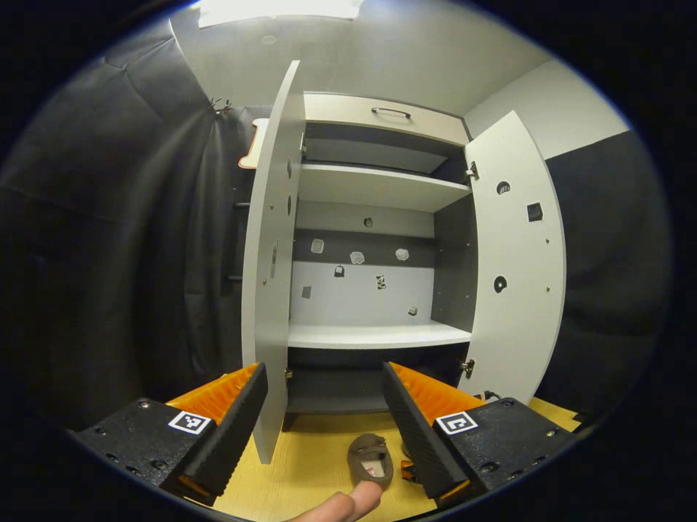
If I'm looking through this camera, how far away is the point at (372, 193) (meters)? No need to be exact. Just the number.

0.64

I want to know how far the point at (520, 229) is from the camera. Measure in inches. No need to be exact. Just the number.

14

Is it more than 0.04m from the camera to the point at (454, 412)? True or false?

True.

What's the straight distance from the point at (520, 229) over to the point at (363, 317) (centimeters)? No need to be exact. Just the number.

55

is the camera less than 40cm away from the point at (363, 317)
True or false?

False.

